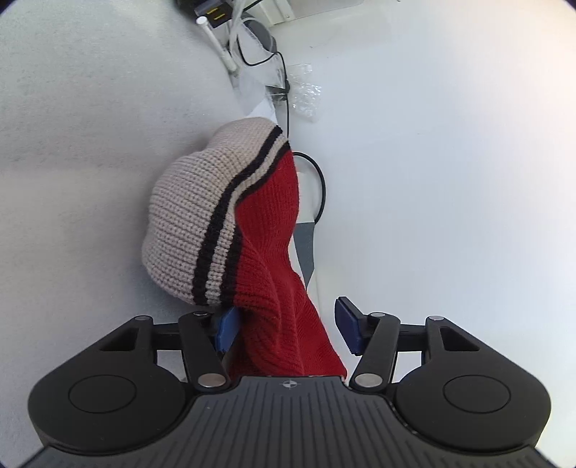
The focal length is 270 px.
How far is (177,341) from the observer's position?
3.43 inches

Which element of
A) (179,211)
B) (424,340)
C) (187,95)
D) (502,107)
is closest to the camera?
(424,340)

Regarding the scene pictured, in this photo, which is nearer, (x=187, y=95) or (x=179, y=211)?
(x=179, y=211)

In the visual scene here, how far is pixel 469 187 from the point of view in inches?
16.33

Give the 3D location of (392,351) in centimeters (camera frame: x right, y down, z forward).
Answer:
(3.2, 3.4, 7.4)

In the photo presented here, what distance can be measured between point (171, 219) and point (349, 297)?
0.42 meters

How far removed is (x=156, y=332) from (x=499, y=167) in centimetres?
57.0

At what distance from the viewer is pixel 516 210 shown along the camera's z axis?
38.6cm

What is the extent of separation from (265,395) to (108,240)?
0.380 ft

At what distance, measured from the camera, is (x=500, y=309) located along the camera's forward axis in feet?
1.36

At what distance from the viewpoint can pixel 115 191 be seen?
0.413 feet

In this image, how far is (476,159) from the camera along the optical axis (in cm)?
40.0

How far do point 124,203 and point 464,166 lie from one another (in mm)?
517

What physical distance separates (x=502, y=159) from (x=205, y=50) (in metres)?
0.53

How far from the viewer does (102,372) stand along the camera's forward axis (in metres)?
0.05

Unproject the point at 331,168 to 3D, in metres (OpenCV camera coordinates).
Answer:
(0.076, -0.128, 0.470)

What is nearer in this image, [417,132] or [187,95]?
[187,95]

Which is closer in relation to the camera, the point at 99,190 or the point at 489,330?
the point at 99,190

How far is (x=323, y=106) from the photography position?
0.46 meters

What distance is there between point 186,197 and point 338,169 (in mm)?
395

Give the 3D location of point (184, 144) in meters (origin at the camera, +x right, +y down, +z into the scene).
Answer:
(-0.080, -0.073, 0.186)

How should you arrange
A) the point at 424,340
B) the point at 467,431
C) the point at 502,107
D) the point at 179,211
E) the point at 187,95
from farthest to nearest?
the point at 502,107 > the point at 187,95 > the point at 179,211 > the point at 424,340 > the point at 467,431

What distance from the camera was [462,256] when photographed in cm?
43.5
